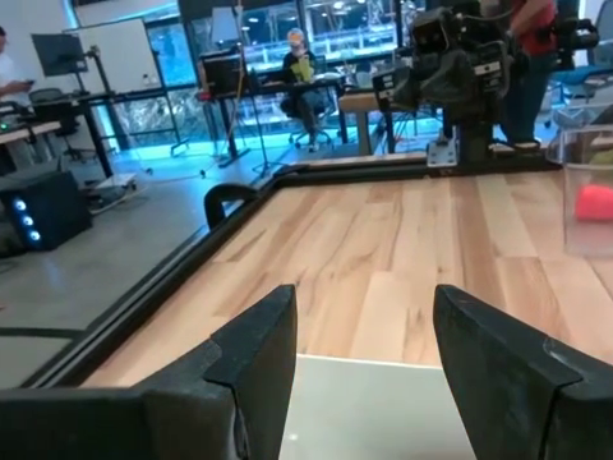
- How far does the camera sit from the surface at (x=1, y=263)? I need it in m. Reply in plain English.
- Looking through the camera, the surface at (x=1, y=263) is about 3.142 meters away.
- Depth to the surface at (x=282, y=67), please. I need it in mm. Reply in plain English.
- Looking through the camera, the surface at (x=282, y=67) is about 4034 millimeters away.
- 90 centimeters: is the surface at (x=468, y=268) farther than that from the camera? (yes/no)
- No.
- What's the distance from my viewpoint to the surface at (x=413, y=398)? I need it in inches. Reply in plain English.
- The camera is separated from the surface at (x=413, y=398) by 8.4 inches.
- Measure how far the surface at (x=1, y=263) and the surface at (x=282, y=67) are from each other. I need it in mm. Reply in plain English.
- The distance of the surface at (x=1, y=263) from the surface at (x=282, y=67) is about 2869 millimeters.
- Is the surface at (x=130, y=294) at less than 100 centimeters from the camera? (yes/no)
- No.
